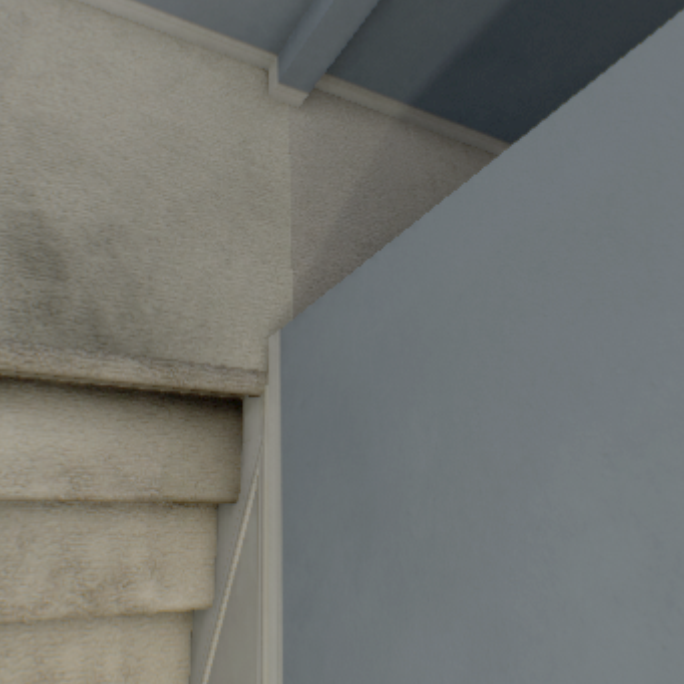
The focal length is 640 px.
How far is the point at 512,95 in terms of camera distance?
2.39 meters

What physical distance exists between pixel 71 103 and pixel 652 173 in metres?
1.58

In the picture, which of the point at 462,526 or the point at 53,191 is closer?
the point at 462,526

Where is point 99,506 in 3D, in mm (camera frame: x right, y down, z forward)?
(-663, 436, 1823)

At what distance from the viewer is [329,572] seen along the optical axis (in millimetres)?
1394

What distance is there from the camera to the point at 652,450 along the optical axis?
79 cm

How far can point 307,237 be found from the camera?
205 cm

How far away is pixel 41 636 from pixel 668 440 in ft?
5.64

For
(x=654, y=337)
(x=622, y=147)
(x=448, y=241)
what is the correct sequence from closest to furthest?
(x=654, y=337) → (x=622, y=147) → (x=448, y=241)

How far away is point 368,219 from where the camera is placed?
2.21 m

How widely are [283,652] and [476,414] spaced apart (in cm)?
81

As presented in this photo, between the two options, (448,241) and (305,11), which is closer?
(448,241)

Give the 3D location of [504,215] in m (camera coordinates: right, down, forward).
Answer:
(0.27, -0.22, 1.06)

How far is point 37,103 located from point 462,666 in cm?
168

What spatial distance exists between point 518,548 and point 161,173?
143 centimetres

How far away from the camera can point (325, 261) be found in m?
2.06

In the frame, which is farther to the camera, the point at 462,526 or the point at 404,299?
the point at 404,299

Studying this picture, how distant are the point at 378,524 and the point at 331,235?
1.10 metres

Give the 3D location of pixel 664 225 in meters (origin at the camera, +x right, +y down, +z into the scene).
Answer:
(0.41, -0.15, 0.80)

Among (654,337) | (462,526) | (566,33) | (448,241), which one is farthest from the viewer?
(566,33)

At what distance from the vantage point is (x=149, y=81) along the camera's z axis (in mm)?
1929

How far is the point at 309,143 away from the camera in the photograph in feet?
7.19

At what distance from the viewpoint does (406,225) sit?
7.55 ft
